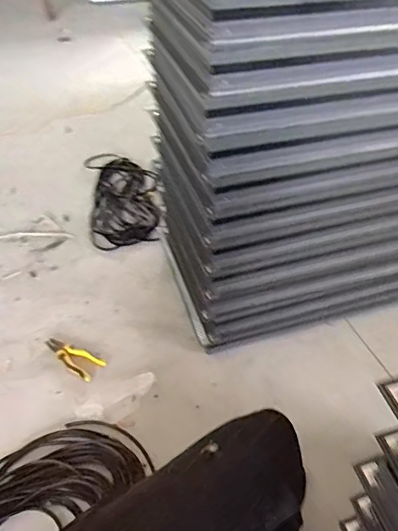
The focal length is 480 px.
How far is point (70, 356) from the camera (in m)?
1.276
